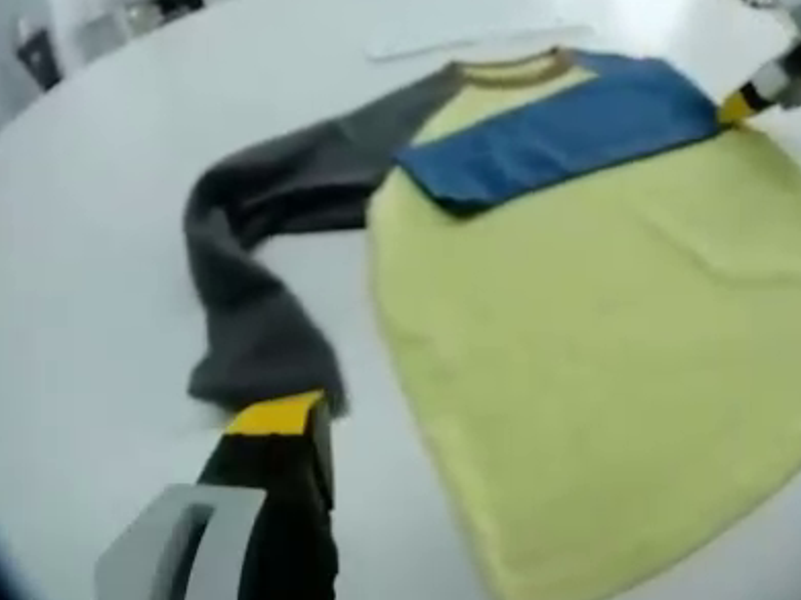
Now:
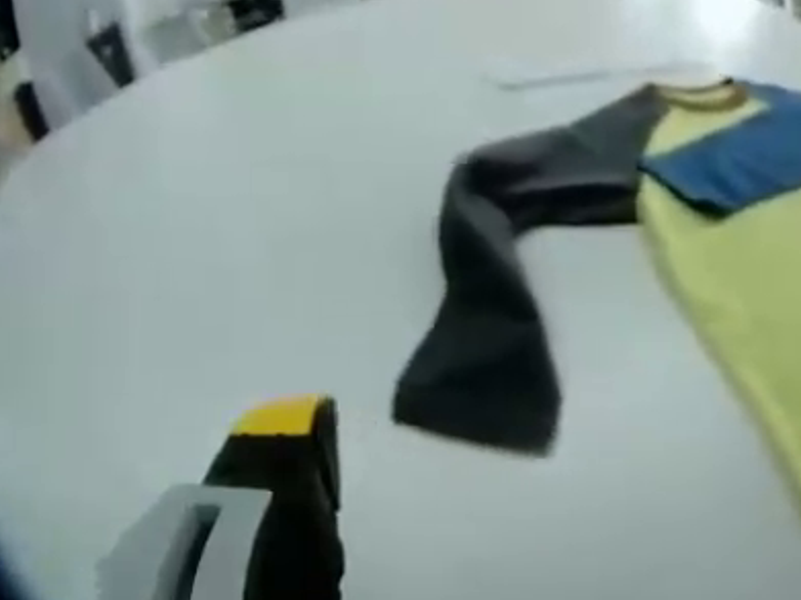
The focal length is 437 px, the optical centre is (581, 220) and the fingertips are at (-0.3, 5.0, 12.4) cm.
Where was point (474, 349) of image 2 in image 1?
[251, 357]
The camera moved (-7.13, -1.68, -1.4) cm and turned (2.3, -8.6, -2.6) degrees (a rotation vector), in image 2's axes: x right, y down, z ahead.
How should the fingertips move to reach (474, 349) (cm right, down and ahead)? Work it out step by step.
In image 1: (251, 357)
Lens distortion: too large to triangulate
Estimated depth ≈ 22.8 cm
Right of the camera ≈ -5.9 cm
Down from the camera ≈ 7.1 cm
Offset = (right, down, depth) − fingertips = (-5.9, 7.1, 22.8) − (-0.3, 5.0, 12.4) = (-5.6, 2.1, 10.4) cm
Between the fingers? no
